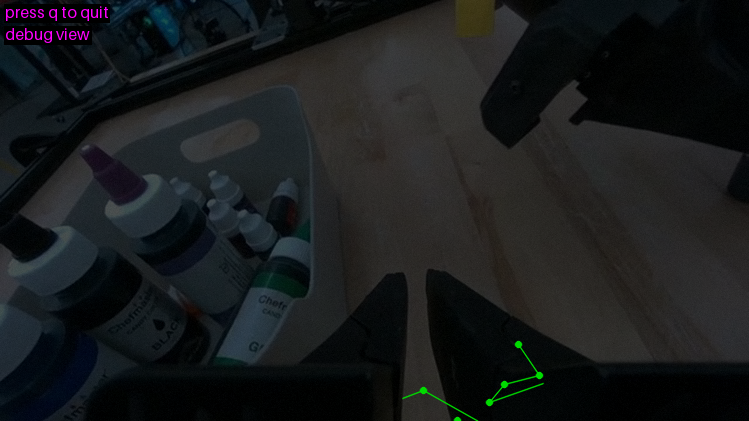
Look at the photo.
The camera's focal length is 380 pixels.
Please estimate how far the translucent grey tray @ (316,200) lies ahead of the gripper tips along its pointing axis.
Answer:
Counting only the direction the gripper points, the translucent grey tray @ (316,200) is ahead of the jaw tips by 3.6 in.
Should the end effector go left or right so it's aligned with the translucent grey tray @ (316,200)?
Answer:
To line up with the translucent grey tray @ (316,200), the gripper must shift left.
